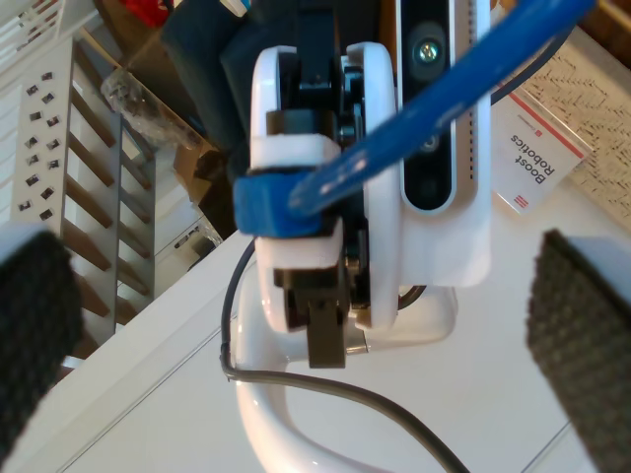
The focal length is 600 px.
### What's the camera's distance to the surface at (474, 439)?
4.1 feet

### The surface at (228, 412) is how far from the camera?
4.5 feet

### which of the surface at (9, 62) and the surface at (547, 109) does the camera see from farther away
the surface at (9, 62)

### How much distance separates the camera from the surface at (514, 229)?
4.8 feet

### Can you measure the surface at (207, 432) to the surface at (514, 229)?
2.8 feet

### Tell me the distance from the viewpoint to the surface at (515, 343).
4.4 feet

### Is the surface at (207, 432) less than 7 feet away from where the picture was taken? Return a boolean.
true

